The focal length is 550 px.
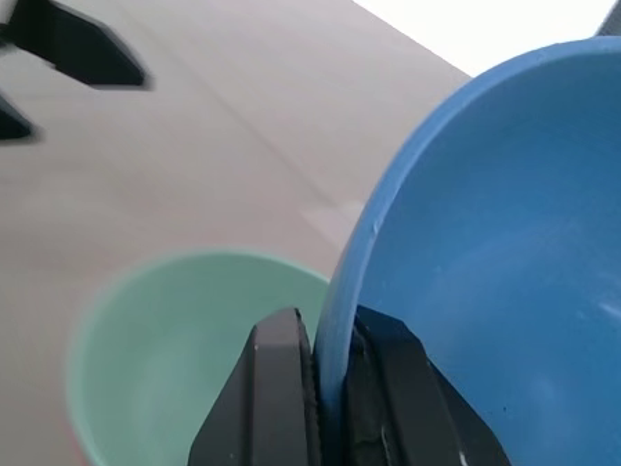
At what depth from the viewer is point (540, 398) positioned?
0.436 feet

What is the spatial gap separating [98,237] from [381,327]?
267 millimetres

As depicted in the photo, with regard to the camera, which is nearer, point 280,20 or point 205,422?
point 205,422

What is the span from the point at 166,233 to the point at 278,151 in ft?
0.476

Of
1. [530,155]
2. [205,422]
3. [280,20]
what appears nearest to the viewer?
[205,422]

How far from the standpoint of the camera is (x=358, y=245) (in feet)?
0.254

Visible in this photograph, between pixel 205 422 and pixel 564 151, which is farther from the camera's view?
pixel 564 151

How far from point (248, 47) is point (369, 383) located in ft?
1.850

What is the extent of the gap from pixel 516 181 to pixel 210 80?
0.423m

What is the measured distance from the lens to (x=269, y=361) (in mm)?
70

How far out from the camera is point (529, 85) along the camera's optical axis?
97 millimetres

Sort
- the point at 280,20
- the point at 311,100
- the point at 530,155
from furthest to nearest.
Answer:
the point at 280,20, the point at 311,100, the point at 530,155

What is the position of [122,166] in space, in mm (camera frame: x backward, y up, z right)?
(-364, 45, -128)

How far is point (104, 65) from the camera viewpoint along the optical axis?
0.249 metres

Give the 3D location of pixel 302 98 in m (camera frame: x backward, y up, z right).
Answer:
(-0.528, 0.127, -0.009)

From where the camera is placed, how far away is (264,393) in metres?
0.066

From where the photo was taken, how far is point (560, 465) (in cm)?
13.2

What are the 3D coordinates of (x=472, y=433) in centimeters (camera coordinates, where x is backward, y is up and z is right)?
(-6.5, -2.4, 1.9)

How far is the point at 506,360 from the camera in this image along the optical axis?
0.131 meters

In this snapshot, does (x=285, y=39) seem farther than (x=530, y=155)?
Yes

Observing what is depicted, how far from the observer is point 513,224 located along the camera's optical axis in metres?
0.129

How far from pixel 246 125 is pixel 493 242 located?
359mm

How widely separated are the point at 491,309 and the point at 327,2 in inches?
29.47
